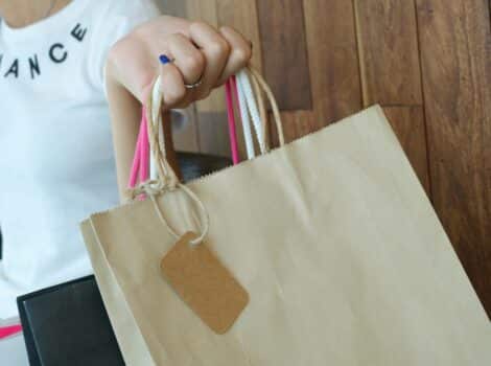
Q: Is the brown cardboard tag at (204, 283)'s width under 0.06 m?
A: yes
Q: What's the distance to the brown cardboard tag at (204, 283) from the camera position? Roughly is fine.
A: approximately 88 cm
